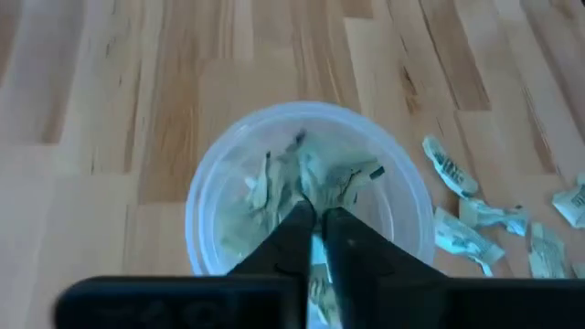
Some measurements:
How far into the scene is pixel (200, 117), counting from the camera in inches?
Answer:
8.8 in
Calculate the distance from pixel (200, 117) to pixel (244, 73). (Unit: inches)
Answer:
2.1 in
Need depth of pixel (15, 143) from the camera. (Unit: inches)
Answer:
7.7 in
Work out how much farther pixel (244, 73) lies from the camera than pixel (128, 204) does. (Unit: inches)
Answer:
2.0 in
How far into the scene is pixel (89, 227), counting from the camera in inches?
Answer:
7.3 in
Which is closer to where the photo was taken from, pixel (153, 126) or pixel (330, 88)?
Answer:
Pixel (153, 126)
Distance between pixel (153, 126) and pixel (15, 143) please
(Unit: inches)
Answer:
3.4 in
